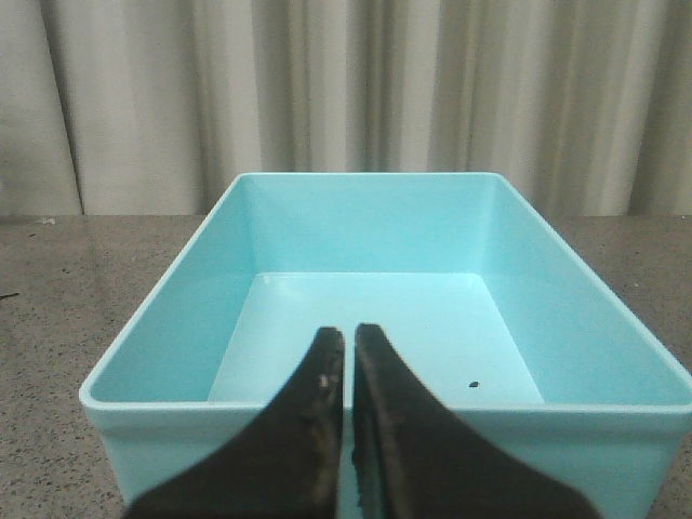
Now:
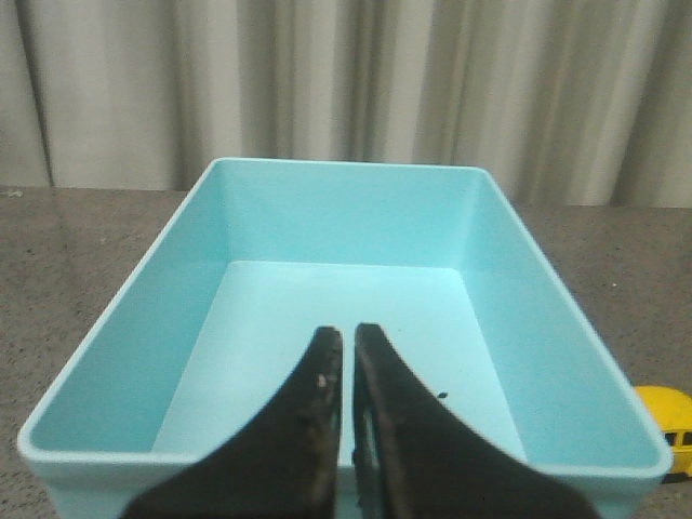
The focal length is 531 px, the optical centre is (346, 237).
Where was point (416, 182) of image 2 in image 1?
[434, 188]
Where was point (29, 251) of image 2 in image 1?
[64, 270]
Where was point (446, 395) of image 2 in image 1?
[477, 384]
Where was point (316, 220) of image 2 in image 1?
[338, 228]
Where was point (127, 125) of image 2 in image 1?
[154, 153]
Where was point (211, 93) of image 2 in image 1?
[233, 119]
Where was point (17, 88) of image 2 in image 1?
[52, 121]
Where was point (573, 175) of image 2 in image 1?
[588, 187]
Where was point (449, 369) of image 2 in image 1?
[476, 362]
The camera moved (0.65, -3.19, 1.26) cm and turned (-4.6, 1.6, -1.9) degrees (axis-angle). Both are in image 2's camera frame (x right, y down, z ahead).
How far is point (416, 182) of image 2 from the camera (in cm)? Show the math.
Same point in image 1: (434, 188)
Lens distortion: small
Without the rotation = (434, 188) rotated by (4.6, -1.6, 1.9) degrees = (422, 148)
Disparity in y = 148 − 182 = -34 px
Pixels from centre = 148 − 237 = -89 px
Depth = (focal length × move down − pixels from centre × move ahead) / disparity = (531 × (-3.19) − (-89) × 1.26) / (-34) = (-1693.89 − (-112.14)) / (-34) = -1581.75 / (-34) = 46.5 cm
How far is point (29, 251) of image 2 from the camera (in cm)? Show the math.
Same point in image 1: (64, 270)
Lens distortion: small
Without the rotation = (64, 270) rotated by (4.6, -1.6, 1.9) degrees = (45, 218)
Disparity in y = 218 − 251 = -33 px
Pixels from centre = 218 − 237 = -19 px
Depth = (focal length × move down − pixels from centre × move ahead) / disparity = (531 × (-3.19) − (-19) × 1.26) / (-33) = (-1693.89 − (-23.94)) / (-33) = -1669.95 / (-33) = 50.6 cm
